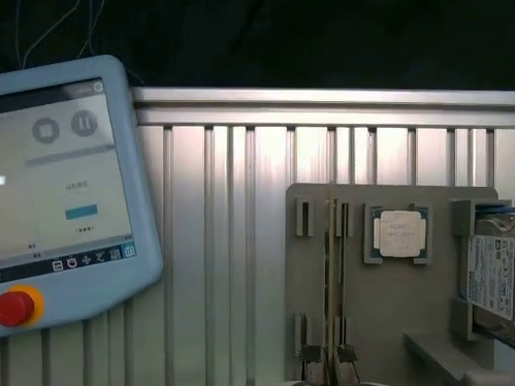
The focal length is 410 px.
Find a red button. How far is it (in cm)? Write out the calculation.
Position in the image: (12, 308)
Opposite edges: (13, 291), (13, 326)
Span in pixels = 326 - 291 = 35 px
Physical span ~ 2.9 cm
Depth = focal length * physical span / span in pixels = 410 * 2.9 / 35 = 34.0 cm
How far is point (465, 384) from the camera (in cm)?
26.9
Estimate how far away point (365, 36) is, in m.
1.207
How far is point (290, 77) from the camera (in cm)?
118.7
